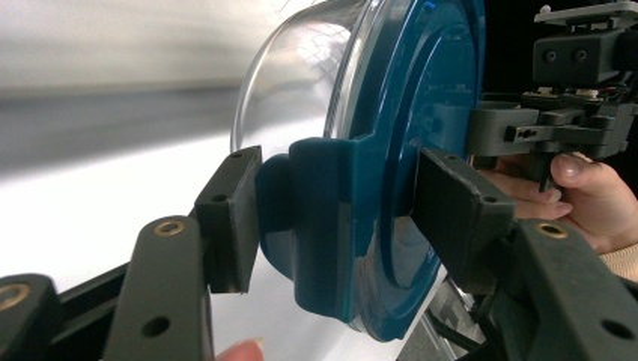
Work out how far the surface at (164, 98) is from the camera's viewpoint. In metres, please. The surface at (164, 98) sits about 0.253 m away.
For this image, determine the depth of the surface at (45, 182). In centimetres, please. About 17.9 cm from the camera.
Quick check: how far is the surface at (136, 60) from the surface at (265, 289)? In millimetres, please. Estimated: 190 mm.
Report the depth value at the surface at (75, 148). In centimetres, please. Its depth is about 19.6 cm.
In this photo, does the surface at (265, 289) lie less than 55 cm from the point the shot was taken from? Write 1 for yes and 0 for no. 1
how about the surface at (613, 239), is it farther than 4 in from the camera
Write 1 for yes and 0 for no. 1
